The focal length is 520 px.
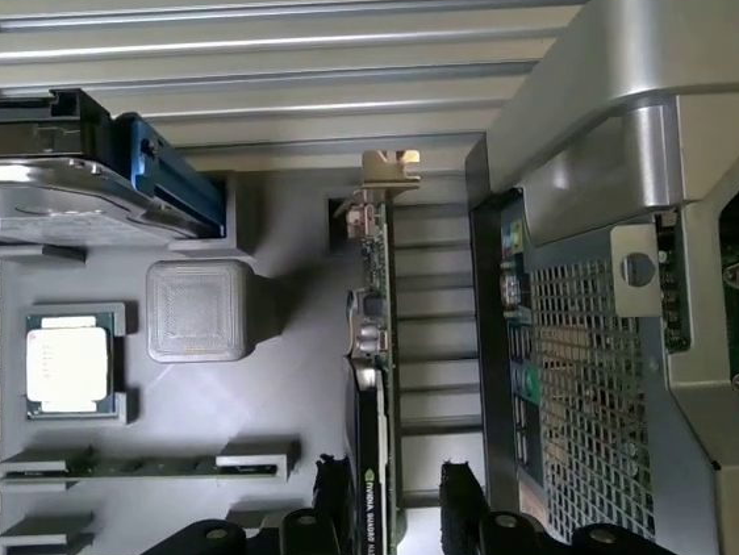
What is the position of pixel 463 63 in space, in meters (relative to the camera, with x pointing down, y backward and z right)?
(-0.121, -0.295, 0.053)

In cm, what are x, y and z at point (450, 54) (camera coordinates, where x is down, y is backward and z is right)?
(-12.7, -29.5, 4.6)

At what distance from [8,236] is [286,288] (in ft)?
0.428

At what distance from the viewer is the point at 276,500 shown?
0.269 m

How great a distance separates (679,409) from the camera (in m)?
0.130

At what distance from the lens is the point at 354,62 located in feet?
0.963

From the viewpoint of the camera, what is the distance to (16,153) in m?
0.131

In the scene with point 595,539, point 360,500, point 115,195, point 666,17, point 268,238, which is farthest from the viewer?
point 268,238

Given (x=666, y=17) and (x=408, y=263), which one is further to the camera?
(x=408, y=263)

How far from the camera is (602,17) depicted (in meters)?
0.131

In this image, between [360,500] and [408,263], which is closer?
[360,500]

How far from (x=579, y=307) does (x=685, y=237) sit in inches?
2.05

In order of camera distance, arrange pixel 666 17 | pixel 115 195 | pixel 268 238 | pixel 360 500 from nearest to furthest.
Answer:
pixel 666 17 < pixel 115 195 < pixel 360 500 < pixel 268 238

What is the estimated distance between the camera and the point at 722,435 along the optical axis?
0.123 m

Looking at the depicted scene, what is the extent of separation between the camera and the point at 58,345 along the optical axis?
0.257 metres

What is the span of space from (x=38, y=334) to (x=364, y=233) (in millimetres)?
178

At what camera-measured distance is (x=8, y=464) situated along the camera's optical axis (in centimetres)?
24.3

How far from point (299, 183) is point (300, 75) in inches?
2.51

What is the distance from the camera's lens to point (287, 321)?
27.8 cm

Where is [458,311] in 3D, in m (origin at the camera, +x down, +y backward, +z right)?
(0.018, -0.285, 0.048)

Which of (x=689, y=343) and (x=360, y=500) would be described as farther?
(x=360, y=500)

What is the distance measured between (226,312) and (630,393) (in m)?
0.119

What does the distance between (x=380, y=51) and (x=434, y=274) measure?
13.0 centimetres
